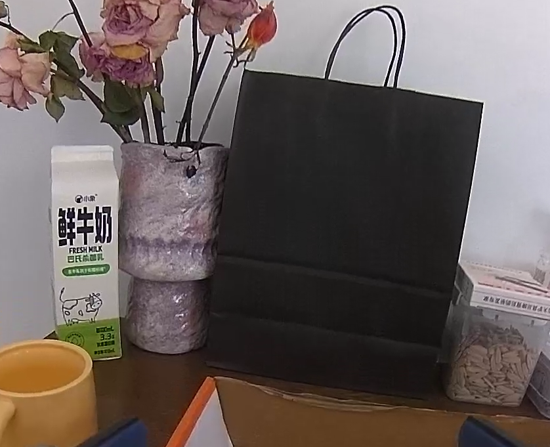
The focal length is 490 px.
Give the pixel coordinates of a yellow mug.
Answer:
(38, 393)

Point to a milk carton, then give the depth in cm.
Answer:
(85, 249), 48.5 cm

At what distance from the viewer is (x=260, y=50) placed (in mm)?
587

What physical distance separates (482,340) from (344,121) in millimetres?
275

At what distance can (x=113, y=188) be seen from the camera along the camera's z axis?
0.489 m

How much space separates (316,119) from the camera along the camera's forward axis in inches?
19.54

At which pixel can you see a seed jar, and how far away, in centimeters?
(494, 347), 48.2 centimeters

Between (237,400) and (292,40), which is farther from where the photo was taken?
(292,40)

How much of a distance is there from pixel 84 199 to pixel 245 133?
7.01 inches

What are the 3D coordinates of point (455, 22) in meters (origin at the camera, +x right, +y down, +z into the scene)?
(0.217, -0.258, 0.548)

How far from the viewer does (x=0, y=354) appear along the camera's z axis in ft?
1.134

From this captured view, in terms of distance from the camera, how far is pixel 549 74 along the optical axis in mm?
537

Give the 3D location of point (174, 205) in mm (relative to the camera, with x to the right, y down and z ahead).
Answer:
(-105, -21, 510)

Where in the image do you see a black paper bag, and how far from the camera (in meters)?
(346, 229), 0.500 meters

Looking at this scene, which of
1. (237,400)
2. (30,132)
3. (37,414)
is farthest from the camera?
(30,132)

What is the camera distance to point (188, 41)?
22.95 inches

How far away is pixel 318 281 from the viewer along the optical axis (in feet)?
1.673

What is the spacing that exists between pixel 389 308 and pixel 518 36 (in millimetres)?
383

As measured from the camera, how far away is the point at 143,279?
52.3 centimetres

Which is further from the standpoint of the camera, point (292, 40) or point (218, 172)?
point (292, 40)

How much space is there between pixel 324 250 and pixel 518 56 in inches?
13.93
